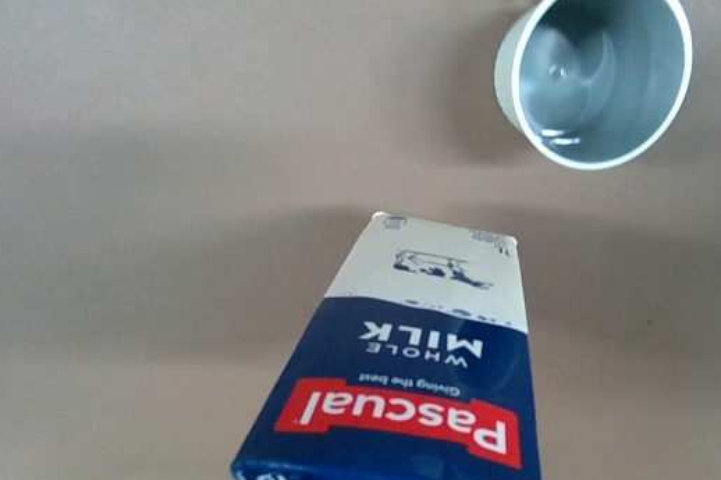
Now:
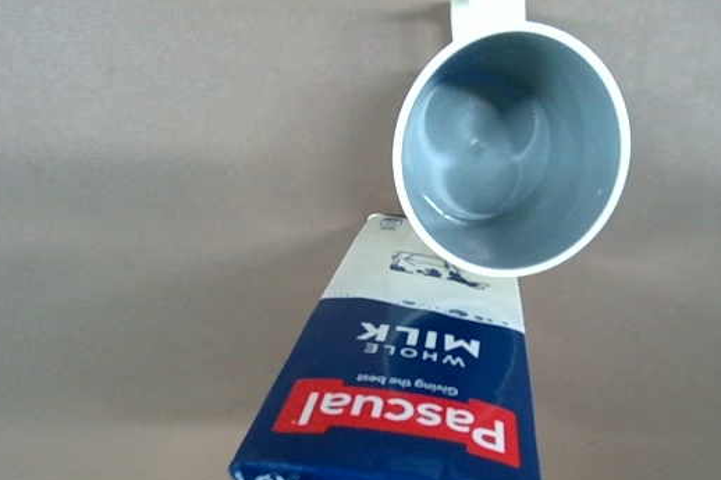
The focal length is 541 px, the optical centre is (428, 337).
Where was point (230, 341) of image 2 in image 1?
[355, 245]
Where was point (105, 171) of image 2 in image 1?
[259, 105]
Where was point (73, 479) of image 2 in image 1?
[224, 368]
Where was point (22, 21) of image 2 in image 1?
out of view
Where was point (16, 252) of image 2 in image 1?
[186, 176]
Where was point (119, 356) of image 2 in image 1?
[264, 262]
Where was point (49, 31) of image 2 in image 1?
out of view
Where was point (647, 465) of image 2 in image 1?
[698, 345]
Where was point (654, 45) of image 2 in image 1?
out of view
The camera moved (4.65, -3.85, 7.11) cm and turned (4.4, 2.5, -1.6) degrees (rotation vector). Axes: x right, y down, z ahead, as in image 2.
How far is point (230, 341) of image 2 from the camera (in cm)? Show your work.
Same point in image 1: (355, 245)
Lens distortion: small
Without the rotation = (355, 245) rotated by (-4.4, -2.5, 1.6) degrees = (334, 284)
Parallax in x = 334 - 230 = 104 px
Pixels from centre = 334 - 428 = -94 px
Depth = (focal length * move right - pixels from centre * move ahead) / parallax = (541 * 4.65 - (-94) * 7.11) / 104 = (2515.65 - (-668.34)) / 104 = 3183.99 / 104 = 30.6 cm
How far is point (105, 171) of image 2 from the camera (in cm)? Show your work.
Same point in image 1: (259, 105)
Lens distortion: small
Without the rotation = (259, 105) rotated by (-4.4, -2.5, 1.6) degrees = (244, 145)
Parallax in x = 244 - 105 = 139 px
Pixels from centre = 244 - 428 = -184 px
Depth = (focal length * move right - pixels from centre * move ahead) / parallax = (541 * 4.65 - (-184) * 7.11) / 139 = (2515.65 - (-1308.24)) / 139 = 3823.89 / 139 = 27.5 cm
